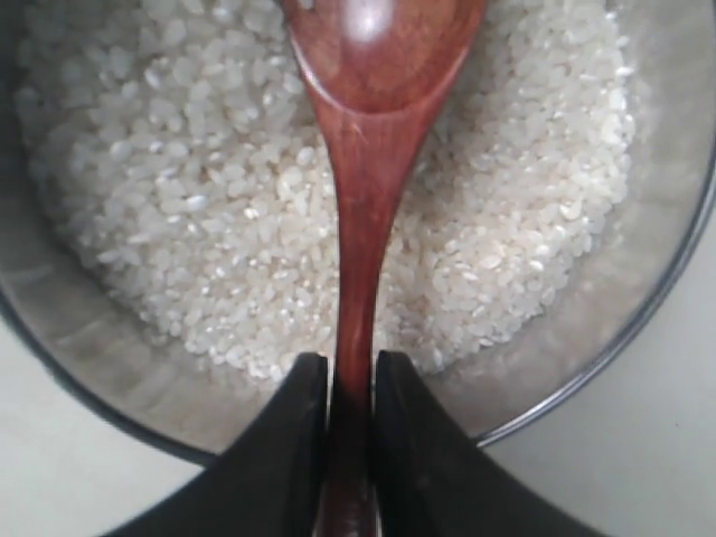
- depth to the reddish-brown wooden spoon at (369, 169) (cm): 9.6
- pixel (377, 186) camera range (cm): 9.7
- closer to viewer pixel (62, 302) vs pixel (515, 54): pixel (62, 302)
- pixel (44, 189) depth value (cm): 10.6
- spatial distance the white rice at (201, 213) to the reddish-brown wooden spoon at (369, 169) (cm): 4.5
- pixel (292, 194) depth (from camera) (cm): 13.0
- less depth (pixel (700, 152) vs pixel (309, 405)): pixel (309, 405)
